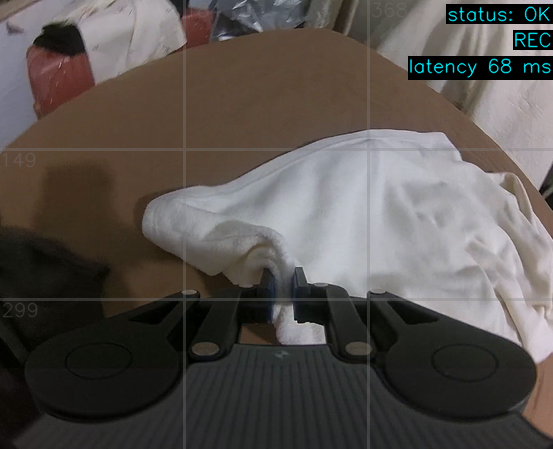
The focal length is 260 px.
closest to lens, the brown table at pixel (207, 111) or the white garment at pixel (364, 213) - The white garment.
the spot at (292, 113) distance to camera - 36.8cm.
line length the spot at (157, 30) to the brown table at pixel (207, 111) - 28.2cm.
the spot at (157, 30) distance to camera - 38.5cm.
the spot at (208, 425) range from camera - 4.0cm.
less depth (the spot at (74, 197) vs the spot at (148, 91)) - The spot at (74, 197).
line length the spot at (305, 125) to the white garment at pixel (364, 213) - 17.7cm.
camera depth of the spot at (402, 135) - 34.4cm.
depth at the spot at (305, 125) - 36.0cm.
